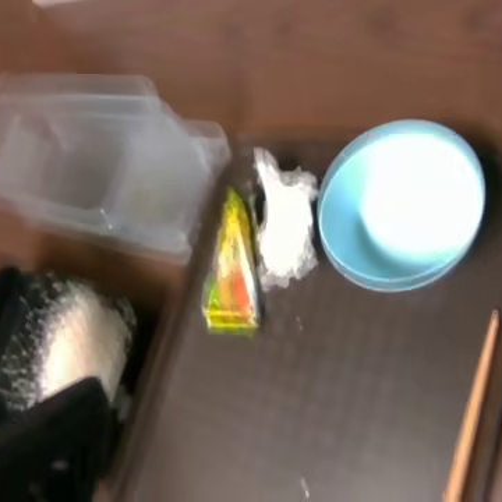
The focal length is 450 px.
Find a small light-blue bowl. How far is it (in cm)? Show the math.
Position in the image: (403, 187)
Edge pixels: (401, 122), (401, 290)
Apparent size = 290 - 122 = 168 px
Actual size ≈ 12.4 cm
Distance from the camera = focal length × actual size / apparent size = 450 × 12.4 / 168 = 33.2 cm
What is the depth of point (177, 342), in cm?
42.9
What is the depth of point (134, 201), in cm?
40.2
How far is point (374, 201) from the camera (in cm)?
37.0
